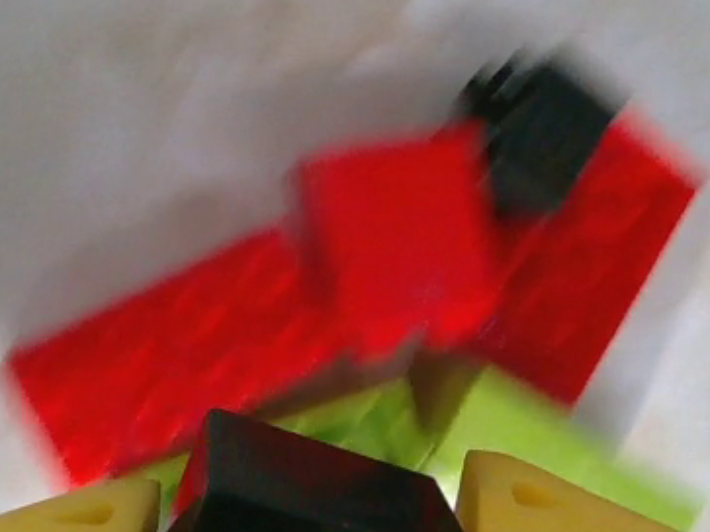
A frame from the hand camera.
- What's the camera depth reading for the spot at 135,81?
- 16.9cm.
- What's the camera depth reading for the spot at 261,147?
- 17.8cm.
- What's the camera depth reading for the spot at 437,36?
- 19.0cm.
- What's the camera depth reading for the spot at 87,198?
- 16.7cm.
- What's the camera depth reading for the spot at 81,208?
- 16.6cm.
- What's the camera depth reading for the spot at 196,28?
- 17.2cm.
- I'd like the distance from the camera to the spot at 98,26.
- 16.5cm.
